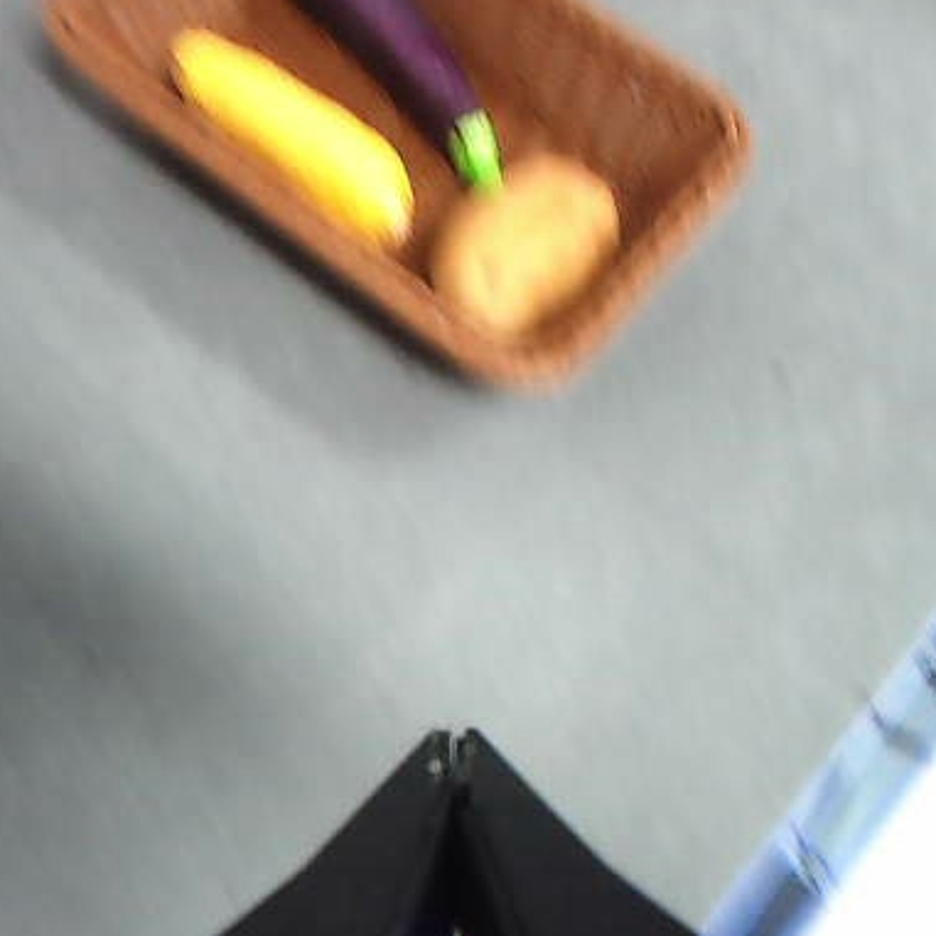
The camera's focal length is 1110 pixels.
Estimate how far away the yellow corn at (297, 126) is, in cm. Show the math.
Real size ≈ 3.7 cm
Edges: (273, 160), (320, 97)
Size in the image = sqrt((320 - 273)^2 + (160 - 97)^2) = 79 px
Depth = focal length * real size / size in the image = 1110 * 3.7 / 79 = 52.0 cm
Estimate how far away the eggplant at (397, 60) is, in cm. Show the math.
Real size ≈ 3.5 cm
Edges: (379, 78), (432, 28)
Size in the image = sqrt((432 - 379)^2 + (78 - 28)^2) = 73 px
Depth = focal length * real size / size in the image = 1110 * 3.5 / 73 = 53.2 cm
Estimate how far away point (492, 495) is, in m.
0.508
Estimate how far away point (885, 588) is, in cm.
49.9
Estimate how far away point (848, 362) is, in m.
0.555
